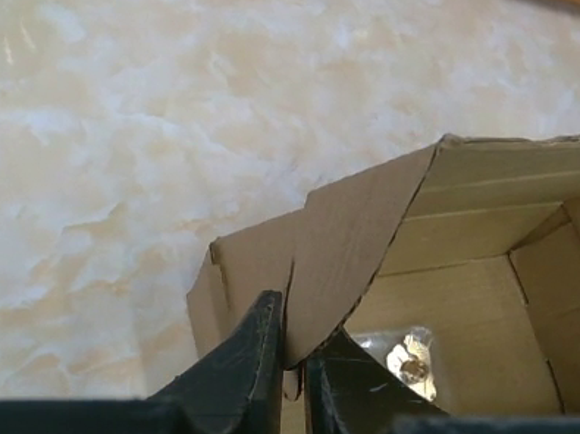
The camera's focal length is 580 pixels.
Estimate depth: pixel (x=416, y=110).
~0.334 m
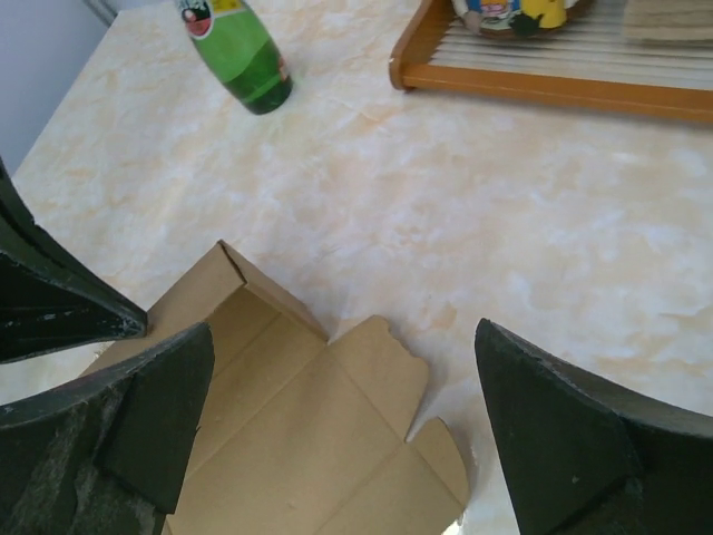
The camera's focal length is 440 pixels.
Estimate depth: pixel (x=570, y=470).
~0.086 m
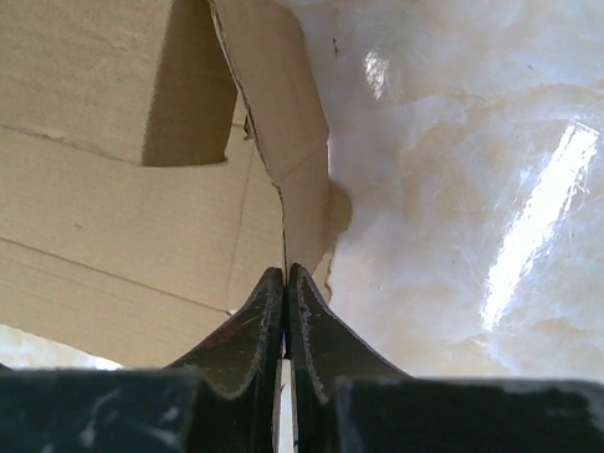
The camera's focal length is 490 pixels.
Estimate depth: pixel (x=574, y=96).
~0.170 m
